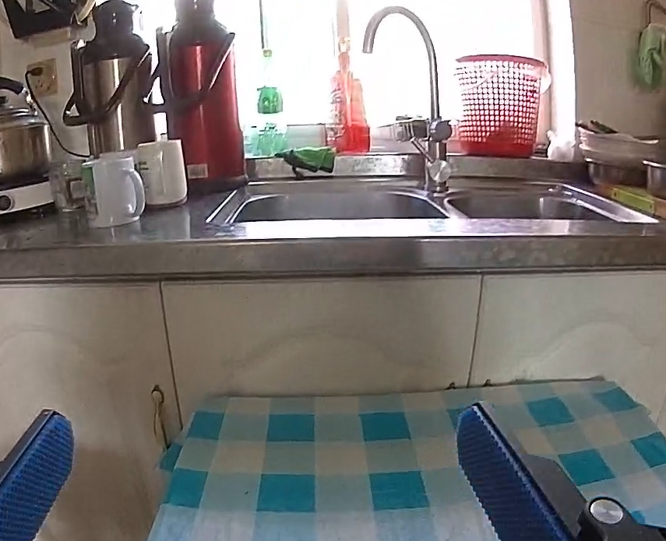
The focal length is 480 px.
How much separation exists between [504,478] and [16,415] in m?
0.791

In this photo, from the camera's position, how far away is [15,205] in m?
0.718

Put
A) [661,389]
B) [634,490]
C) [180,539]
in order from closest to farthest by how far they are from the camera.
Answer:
[180,539] → [634,490] → [661,389]

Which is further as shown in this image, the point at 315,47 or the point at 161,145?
the point at 315,47

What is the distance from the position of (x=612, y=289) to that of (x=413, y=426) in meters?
0.344

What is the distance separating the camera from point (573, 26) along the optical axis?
95.3cm

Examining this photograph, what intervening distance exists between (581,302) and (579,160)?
0.593 m

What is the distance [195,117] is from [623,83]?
1043mm

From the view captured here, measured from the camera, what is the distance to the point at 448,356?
0.614 metres

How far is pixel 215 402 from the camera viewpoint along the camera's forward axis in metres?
0.587

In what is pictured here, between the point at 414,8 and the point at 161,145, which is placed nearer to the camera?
the point at 161,145

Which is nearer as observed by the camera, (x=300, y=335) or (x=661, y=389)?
(x=300, y=335)

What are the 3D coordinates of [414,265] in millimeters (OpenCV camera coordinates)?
(94, -6, 550)

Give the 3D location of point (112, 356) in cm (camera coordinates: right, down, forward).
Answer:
(-29.9, 11.8, 59.6)

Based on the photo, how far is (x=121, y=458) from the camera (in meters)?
0.654

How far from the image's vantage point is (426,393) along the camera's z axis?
24.24 inches

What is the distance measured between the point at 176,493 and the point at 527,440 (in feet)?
1.309

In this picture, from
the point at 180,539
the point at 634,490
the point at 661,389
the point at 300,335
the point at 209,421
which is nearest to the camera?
the point at 180,539

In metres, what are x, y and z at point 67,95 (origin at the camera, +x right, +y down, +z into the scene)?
(-0.614, -0.424, 0.949)

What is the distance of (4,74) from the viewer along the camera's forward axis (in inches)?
35.83

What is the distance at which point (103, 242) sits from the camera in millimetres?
539

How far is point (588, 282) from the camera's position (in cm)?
59.0

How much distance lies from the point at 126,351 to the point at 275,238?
0.264 metres
